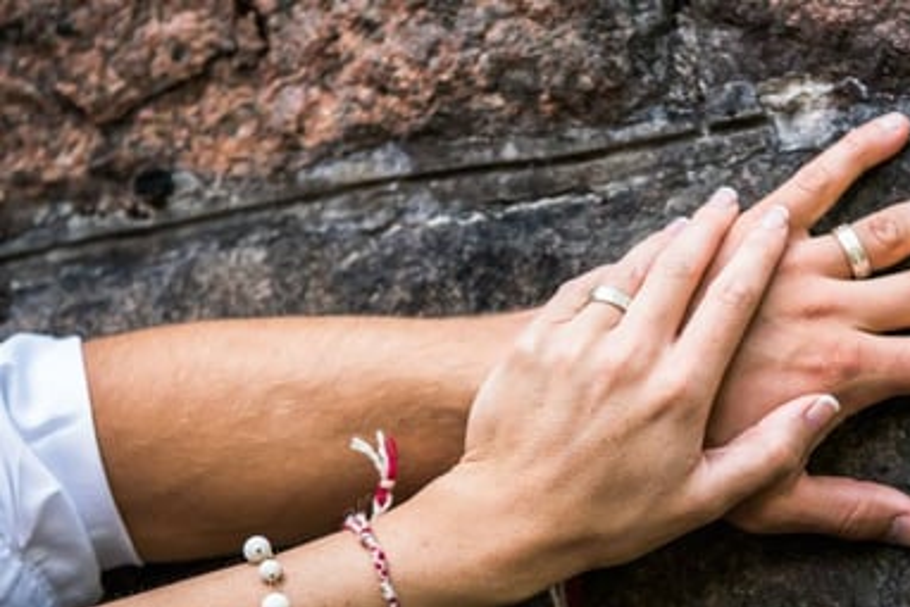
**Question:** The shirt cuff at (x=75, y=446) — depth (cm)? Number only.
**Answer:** 90.8

